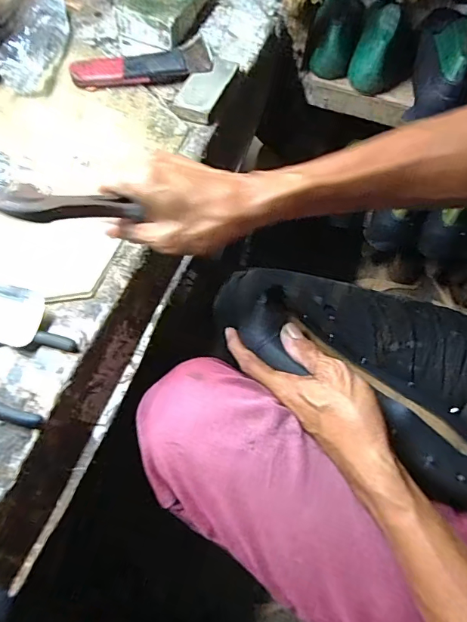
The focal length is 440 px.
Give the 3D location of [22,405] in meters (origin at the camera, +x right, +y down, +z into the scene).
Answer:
(-0.179, 0.080, 0.368)

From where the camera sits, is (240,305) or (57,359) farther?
(240,305)

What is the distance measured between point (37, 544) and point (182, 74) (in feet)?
1.731

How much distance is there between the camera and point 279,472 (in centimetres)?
35.8

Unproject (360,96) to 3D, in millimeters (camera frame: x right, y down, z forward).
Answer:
(204, -345, 689)

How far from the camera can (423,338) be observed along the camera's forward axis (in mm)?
456

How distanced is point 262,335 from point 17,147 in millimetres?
361

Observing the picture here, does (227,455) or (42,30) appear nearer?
(227,455)

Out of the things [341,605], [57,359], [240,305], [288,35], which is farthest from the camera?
[288,35]

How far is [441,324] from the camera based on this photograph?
1.531 ft

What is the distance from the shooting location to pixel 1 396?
37.1 centimetres

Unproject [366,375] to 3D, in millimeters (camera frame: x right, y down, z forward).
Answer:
(128, 61, 430)

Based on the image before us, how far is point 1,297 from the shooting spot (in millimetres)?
388

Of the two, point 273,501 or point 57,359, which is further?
point 57,359

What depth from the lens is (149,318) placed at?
1.541 feet

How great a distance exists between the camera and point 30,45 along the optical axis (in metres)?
0.515

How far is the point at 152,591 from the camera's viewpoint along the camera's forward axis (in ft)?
2.954

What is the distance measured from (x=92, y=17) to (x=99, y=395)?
54.6 cm

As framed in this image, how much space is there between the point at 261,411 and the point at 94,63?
18.98 inches

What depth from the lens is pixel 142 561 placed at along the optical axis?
0.934m

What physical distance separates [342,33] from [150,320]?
1.766 ft

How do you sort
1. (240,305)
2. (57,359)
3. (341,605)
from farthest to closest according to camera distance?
(240,305)
(57,359)
(341,605)

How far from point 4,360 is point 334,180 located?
32.2 centimetres
